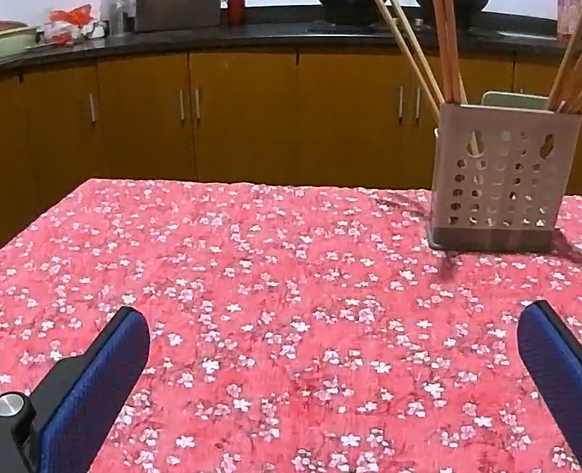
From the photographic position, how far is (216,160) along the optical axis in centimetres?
159.5

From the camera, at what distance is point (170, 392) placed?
27.0 cm

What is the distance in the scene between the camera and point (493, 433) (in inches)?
8.90

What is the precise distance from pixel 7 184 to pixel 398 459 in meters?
1.784

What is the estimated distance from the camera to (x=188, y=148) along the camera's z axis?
1.581 meters

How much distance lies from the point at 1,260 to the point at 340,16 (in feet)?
4.971

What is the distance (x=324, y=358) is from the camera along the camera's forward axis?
0.977ft

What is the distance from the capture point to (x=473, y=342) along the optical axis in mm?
299

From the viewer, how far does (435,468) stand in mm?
211

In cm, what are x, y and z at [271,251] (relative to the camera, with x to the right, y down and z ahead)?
(-1.9, 1.4, 42.5)

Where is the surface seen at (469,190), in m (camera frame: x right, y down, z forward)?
(0.163, -0.040, 0.383)

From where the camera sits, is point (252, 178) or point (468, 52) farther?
point (252, 178)

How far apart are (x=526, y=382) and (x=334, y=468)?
139mm

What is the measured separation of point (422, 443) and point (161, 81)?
1504mm

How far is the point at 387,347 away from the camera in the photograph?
0.993 ft

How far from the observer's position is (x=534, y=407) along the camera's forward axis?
23.6cm

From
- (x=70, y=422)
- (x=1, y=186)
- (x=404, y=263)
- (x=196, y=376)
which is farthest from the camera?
(x=1, y=186)

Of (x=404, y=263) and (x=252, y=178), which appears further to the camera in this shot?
(x=252, y=178)

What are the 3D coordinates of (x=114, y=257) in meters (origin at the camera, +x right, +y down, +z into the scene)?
(-0.174, 0.024, 0.415)

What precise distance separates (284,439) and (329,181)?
1.405 metres

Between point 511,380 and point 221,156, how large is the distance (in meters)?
1.437

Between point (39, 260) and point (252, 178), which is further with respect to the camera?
point (252, 178)

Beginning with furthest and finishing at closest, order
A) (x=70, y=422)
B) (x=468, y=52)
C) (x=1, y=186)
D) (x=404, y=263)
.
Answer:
(x=1, y=186) > (x=468, y=52) > (x=404, y=263) > (x=70, y=422)
